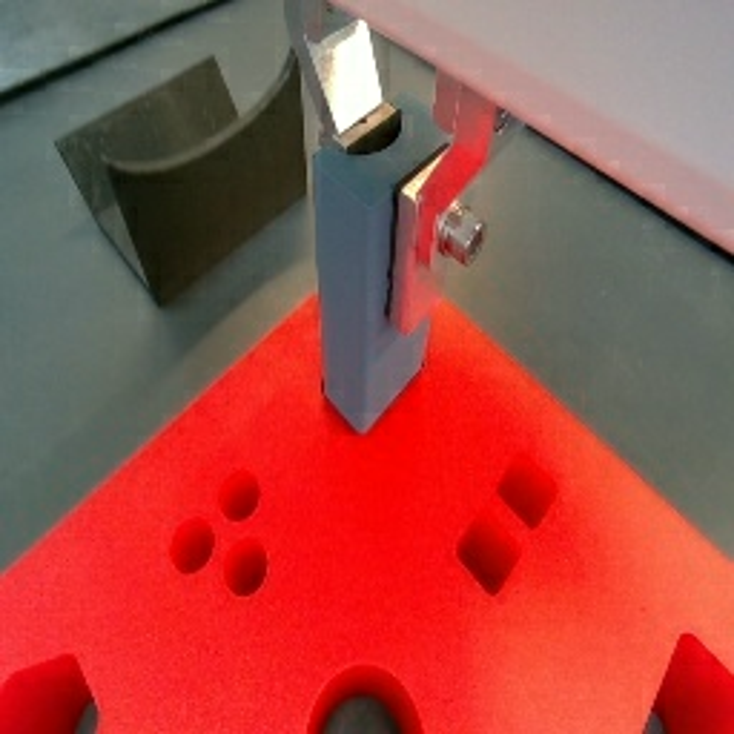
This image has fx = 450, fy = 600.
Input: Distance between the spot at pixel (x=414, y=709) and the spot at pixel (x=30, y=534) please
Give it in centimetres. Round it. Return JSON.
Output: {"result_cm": 18}
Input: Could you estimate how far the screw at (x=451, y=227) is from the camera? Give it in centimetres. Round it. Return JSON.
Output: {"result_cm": 11}
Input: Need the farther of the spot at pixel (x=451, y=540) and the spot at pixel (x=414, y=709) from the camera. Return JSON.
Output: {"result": "spot at pixel (x=451, y=540)"}
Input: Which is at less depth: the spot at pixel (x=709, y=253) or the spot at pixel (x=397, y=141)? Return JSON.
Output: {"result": "spot at pixel (x=397, y=141)"}
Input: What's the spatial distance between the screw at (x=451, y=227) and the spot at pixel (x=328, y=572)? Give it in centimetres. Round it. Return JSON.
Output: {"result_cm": 9}
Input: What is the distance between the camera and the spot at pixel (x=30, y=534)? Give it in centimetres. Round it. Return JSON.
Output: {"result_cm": 21}
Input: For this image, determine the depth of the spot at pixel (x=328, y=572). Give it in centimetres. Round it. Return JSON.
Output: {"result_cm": 15}
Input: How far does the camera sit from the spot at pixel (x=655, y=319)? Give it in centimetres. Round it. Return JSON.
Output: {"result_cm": 27}
